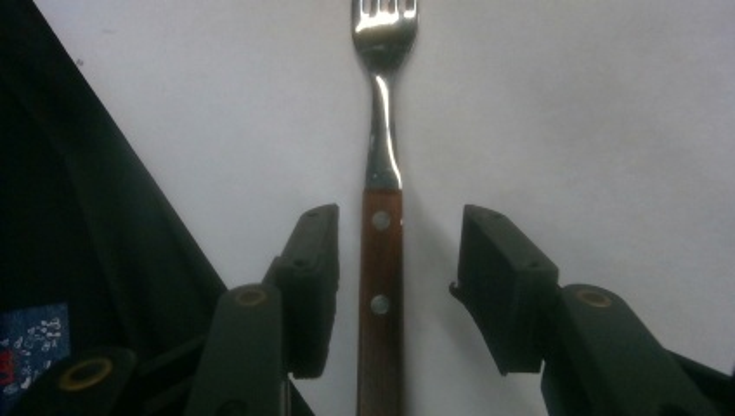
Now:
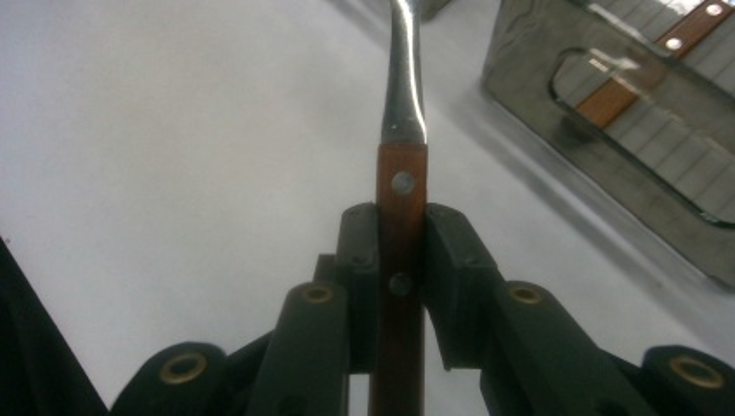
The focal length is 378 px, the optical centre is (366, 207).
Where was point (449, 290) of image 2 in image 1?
on the gripper
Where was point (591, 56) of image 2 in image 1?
out of view
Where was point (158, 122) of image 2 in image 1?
out of view
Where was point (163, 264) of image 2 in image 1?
[299, 113]
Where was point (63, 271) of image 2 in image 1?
[160, 114]
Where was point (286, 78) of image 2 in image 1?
out of view
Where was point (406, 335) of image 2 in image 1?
on the gripper
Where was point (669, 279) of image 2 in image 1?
out of view
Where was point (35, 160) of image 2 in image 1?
out of view
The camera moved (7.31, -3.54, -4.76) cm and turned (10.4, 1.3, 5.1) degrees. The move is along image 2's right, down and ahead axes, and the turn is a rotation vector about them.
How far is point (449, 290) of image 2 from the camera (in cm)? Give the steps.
In image 1: it moves with the camera, so can't triangulate
Depth by eye ≈ 7.0 cm
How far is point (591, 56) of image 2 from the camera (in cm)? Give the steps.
In image 1: out of view, so can't triangulate
Depth by eye ≈ 12.5 cm
